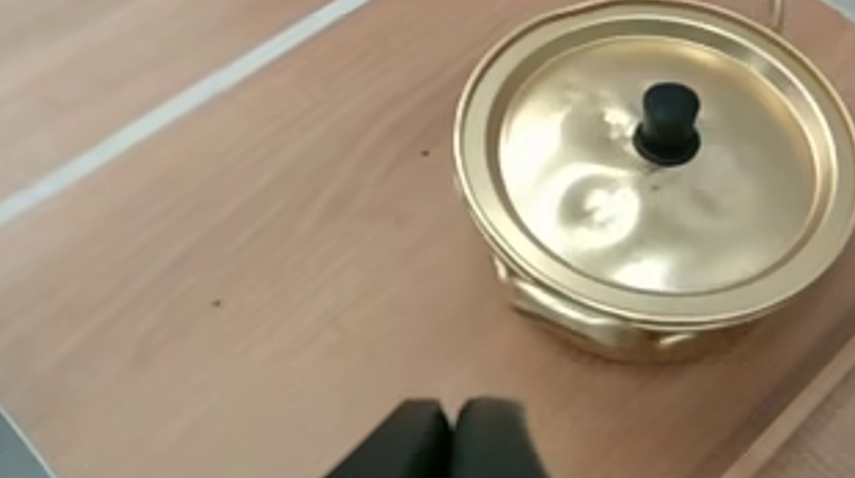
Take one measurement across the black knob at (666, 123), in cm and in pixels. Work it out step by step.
True size ≈ 3.4 cm
Edges: (666, 83), (666, 166)
Size in the image = 166 − 83 = 83 px
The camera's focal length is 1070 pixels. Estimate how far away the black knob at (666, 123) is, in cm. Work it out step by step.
Depth = focal length × true size ÷ size in the image = 1070 × 3.4 ÷ 83 = 43.8 cm
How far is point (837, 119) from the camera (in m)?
0.460
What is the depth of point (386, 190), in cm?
49.3
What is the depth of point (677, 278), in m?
0.405
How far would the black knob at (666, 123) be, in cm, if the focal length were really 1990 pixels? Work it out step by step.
Depth = focal length × true size ÷ size in the image = 1990 × 3.4 ÷ 83 = 81.5 cm
